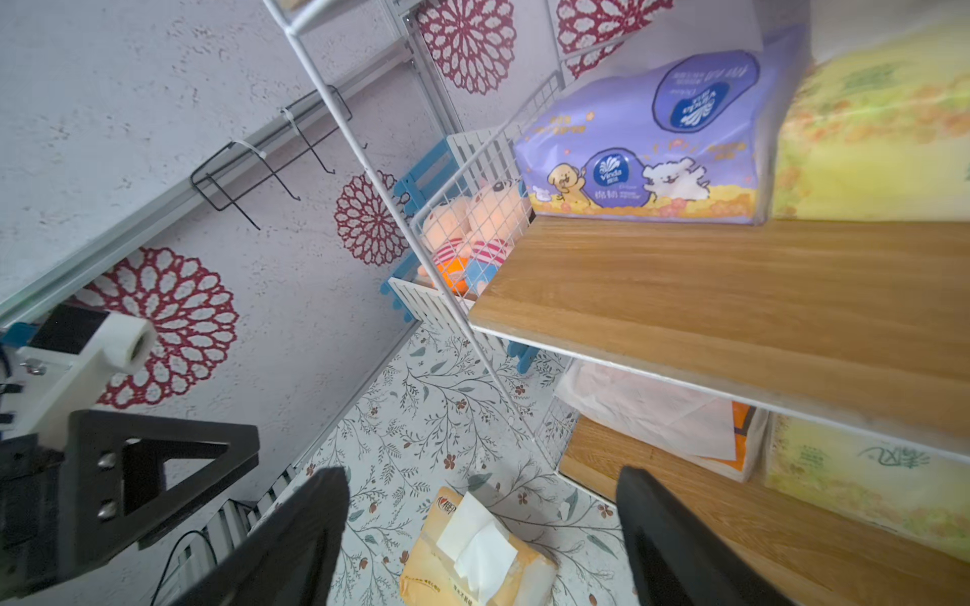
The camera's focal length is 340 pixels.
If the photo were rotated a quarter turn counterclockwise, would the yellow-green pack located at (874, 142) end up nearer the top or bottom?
Top

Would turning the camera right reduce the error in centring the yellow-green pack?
Yes

